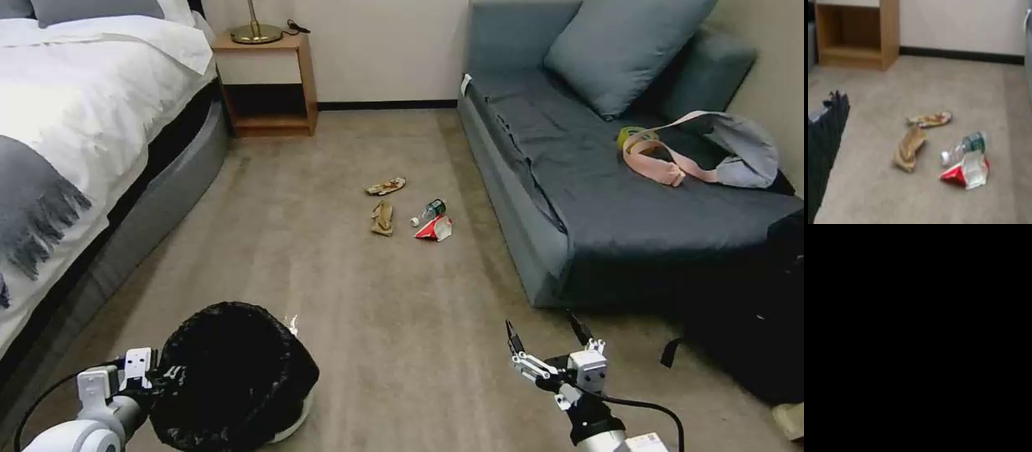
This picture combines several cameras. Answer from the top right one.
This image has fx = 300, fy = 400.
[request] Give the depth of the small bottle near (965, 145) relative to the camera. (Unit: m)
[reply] Maybe 0.978 meters.
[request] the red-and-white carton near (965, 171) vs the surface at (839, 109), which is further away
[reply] The red-and-white carton near (965, 171), I'd say.
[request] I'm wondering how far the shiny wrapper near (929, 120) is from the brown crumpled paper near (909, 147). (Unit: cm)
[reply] Looks like 24.0 centimeters.
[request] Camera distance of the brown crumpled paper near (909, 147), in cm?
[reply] Somewhere near 98.9 centimeters.
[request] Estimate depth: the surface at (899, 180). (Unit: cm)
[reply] Roughly 92.4 centimeters.
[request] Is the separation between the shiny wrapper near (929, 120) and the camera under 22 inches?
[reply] no
